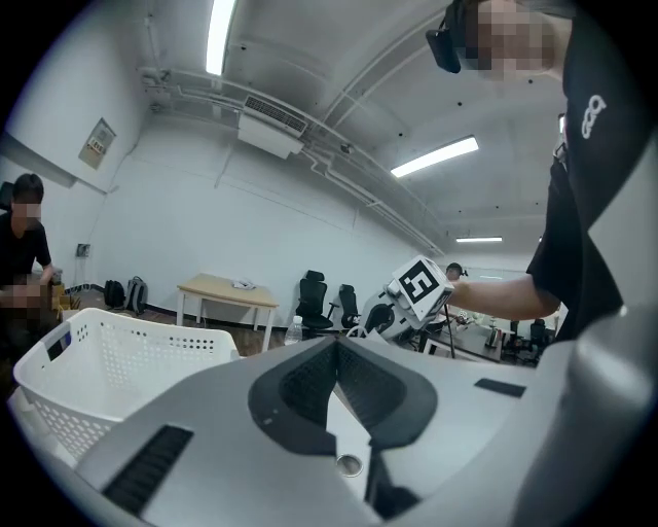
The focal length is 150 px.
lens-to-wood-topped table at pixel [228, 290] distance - 150 cm.
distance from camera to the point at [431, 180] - 288 cm.
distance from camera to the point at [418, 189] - 334 cm.
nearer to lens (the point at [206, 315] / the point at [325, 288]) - The point at [206, 315].
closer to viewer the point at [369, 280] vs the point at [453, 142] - The point at [453, 142].
